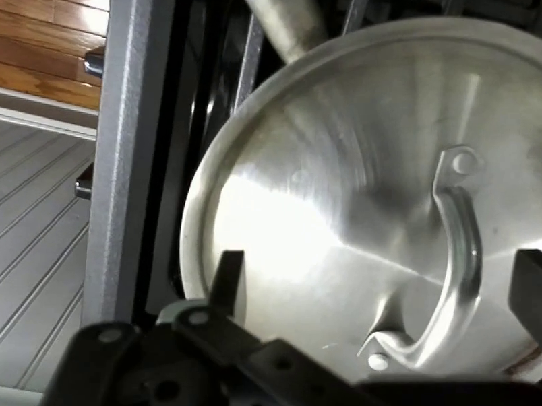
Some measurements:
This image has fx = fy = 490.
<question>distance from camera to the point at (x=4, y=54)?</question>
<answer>About 121.6cm.</answer>
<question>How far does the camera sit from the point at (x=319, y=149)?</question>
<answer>Roughly 18.4cm from the viewpoint.</answer>
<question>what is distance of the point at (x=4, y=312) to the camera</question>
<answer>It's 53.7cm away.</answer>
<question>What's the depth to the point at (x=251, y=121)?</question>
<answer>Roughly 17.9cm.</answer>
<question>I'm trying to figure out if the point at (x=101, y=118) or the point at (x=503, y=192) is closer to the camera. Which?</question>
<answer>The point at (x=503, y=192) is the nearer one.</answer>
